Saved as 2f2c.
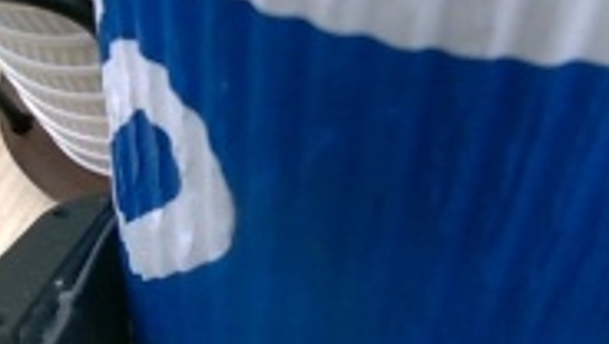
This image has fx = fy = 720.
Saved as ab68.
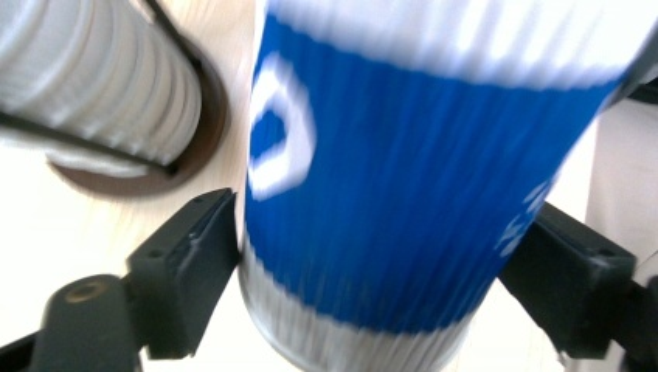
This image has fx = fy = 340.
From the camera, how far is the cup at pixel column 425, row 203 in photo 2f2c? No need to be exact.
approx. 5 cm
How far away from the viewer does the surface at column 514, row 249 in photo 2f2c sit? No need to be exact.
approx. 6 cm
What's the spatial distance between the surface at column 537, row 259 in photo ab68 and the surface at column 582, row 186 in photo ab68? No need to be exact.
approx. 18 cm
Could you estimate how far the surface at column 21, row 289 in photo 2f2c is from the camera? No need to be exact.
approx. 8 cm
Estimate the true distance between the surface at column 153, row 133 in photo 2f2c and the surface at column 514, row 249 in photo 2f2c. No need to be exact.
approx. 3 cm
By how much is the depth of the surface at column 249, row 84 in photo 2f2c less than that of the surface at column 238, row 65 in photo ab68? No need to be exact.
16 cm
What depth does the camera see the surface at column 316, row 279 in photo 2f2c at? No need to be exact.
approx. 6 cm
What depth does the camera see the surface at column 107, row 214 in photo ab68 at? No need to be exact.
approx. 20 cm
